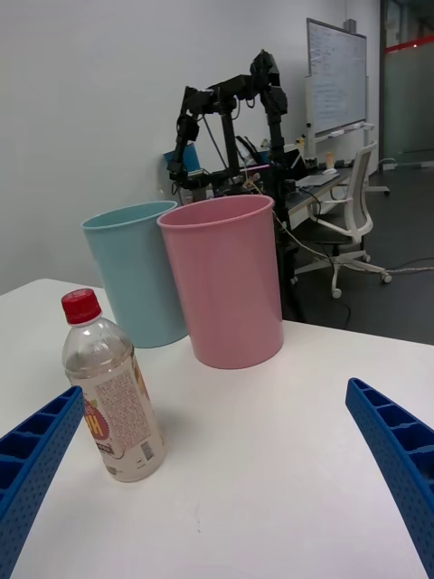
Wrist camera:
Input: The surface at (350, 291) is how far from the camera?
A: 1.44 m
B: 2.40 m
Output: B: 2.40 m
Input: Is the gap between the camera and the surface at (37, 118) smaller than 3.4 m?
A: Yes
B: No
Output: A: Yes
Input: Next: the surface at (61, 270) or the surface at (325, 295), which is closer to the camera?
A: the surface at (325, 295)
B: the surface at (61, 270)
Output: B: the surface at (61, 270)
